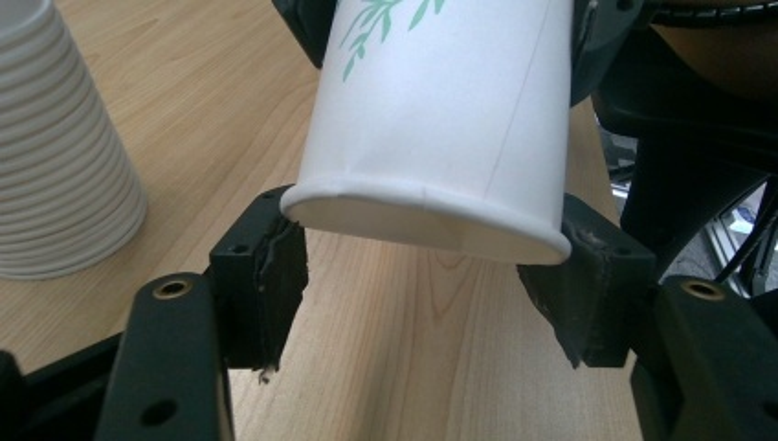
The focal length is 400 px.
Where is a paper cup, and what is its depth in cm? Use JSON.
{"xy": [72, 192], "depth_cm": 15.7}
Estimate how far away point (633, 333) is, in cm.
8.0
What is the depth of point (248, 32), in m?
0.349
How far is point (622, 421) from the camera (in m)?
0.164
